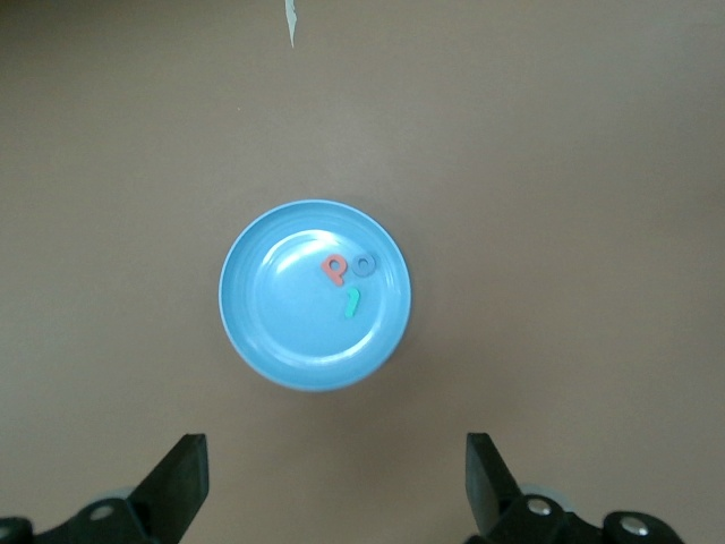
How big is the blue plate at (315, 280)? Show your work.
Actual size ≈ 19.8 cm
Edge pixels: (219, 295), (410, 295)
Size in pixels = 410 − 219 = 191 px
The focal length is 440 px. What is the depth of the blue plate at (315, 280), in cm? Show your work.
Distance from the camera = focal length × actual size ÷ size in pixels = 440 × 19.8 ÷ 191 = 45.6 cm
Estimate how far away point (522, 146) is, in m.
0.478
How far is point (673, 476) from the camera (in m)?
0.498
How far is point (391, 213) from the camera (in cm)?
47.6
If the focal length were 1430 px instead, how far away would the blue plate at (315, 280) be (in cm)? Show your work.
Distance from the camera = focal length × actual size ÷ size in pixels = 1430 × 19.8 ÷ 191 = 148.2 cm
